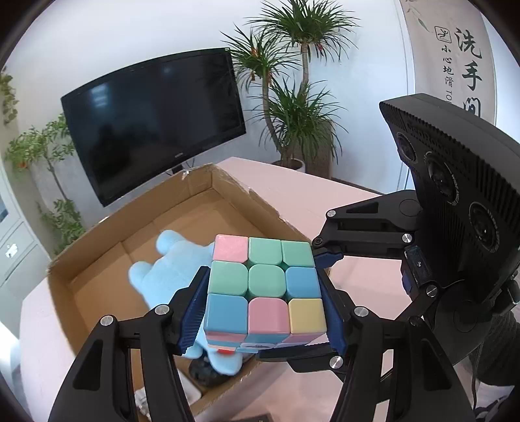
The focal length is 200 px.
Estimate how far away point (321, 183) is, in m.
0.70
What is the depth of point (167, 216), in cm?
42.5
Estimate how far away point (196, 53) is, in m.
0.91
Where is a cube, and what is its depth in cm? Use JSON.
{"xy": [266, 280], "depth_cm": 9.4}
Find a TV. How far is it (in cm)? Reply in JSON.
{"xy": [147, 116], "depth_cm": 90.9}
